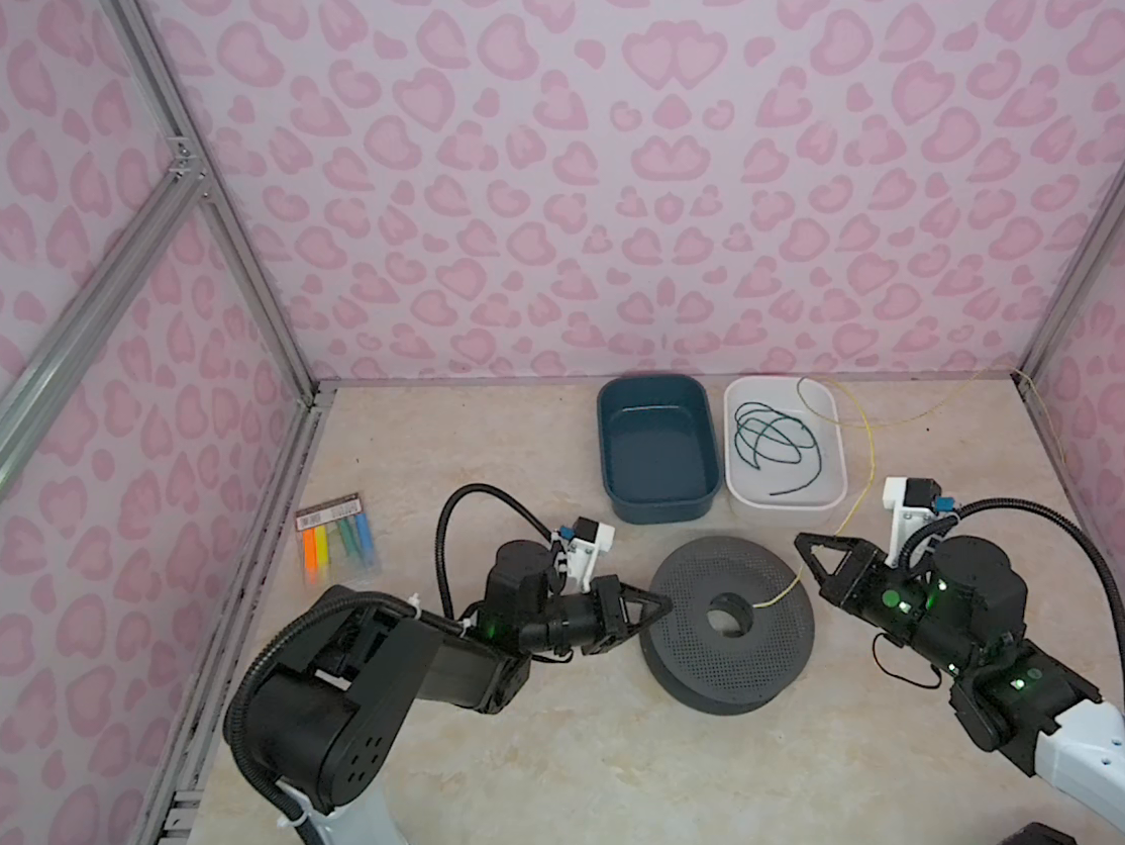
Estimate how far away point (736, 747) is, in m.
0.86
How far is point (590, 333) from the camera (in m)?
1.20
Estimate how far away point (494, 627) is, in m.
0.76
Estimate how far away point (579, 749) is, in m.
0.87
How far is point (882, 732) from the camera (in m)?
0.87
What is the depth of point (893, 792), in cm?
83.4
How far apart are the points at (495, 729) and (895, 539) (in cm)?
50.4
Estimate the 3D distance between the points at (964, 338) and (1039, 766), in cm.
80.3
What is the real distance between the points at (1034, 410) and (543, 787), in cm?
97.4
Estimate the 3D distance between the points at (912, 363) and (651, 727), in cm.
73.9
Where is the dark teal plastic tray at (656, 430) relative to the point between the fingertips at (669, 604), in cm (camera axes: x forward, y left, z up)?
29.6, 0.3, 20.9
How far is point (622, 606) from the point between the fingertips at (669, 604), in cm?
6.4
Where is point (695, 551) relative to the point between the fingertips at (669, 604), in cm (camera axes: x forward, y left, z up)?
3.8, -3.4, 5.7
